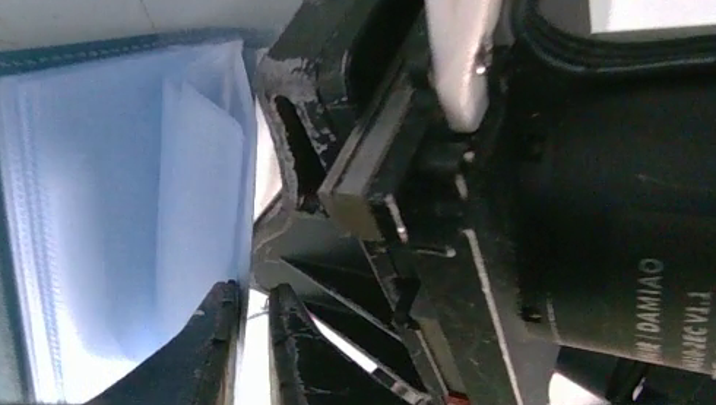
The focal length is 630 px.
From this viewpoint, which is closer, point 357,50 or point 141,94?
point 357,50

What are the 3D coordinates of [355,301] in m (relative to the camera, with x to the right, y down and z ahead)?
(-0.001, 0.025, 0.159)

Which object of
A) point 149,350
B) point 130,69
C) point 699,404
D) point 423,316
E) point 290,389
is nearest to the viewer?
point 290,389

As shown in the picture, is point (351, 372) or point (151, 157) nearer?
point (351, 372)

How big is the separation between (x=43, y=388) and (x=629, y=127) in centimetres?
15.5

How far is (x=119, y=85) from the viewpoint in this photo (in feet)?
0.483

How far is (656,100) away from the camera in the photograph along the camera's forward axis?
0.101 meters

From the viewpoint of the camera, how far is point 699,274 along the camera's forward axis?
0.095 metres

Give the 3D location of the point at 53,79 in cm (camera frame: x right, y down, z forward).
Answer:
(-6.8, -2.8, 13.3)

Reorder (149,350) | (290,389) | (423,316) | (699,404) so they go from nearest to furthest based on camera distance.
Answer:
1. (290,389)
2. (423,316)
3. (149,350)
4. (699,404)

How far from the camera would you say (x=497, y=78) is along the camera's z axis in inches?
3.87

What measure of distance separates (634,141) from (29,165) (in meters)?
0.122

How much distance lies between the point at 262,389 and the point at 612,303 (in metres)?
0.178

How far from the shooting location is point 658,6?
385 millimetres

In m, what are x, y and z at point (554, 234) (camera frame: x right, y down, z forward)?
(0.031, 0.005, 0.106)

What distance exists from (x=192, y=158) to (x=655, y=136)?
111mm

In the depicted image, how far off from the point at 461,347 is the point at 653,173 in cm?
4.2

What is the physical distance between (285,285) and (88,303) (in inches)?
2.43

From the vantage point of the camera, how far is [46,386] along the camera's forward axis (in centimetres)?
16.4

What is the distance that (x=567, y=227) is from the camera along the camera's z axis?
0.105 metres

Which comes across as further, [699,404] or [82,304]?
[699,404]

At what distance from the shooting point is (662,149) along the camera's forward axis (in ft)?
0.325

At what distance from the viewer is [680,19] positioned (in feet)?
1.368
